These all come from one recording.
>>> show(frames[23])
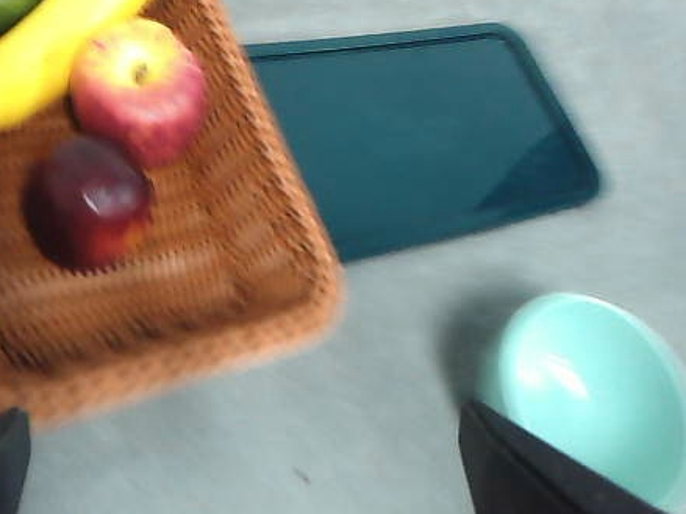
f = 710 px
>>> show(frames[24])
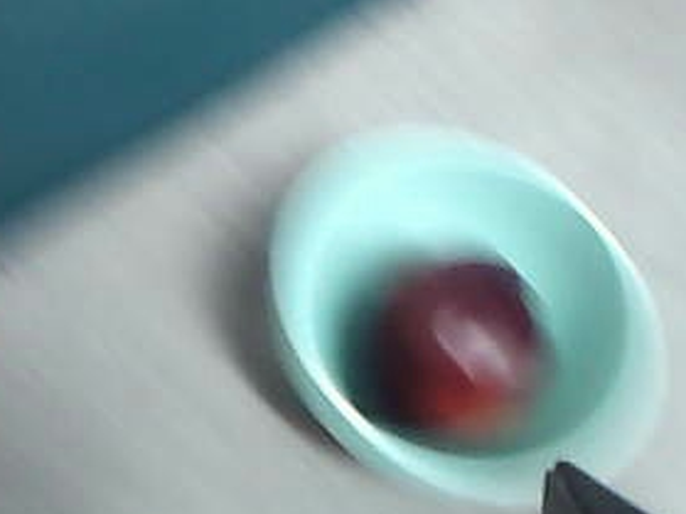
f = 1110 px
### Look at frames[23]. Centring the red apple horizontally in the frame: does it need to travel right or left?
Right

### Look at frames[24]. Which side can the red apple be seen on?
Right

